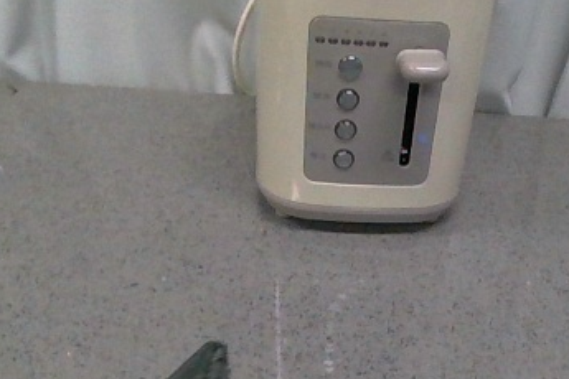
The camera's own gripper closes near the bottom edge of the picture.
Would the gripper still be short of the toaster at pixel (375, 2) after advancing 100 millimeters in the direction it points? Answer yes or no.
yes
